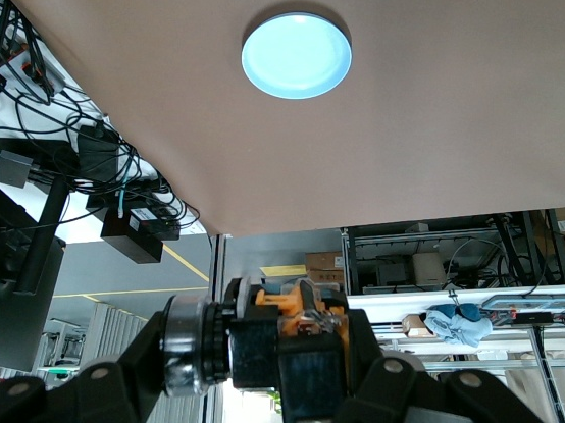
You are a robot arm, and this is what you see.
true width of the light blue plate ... 0.19 m
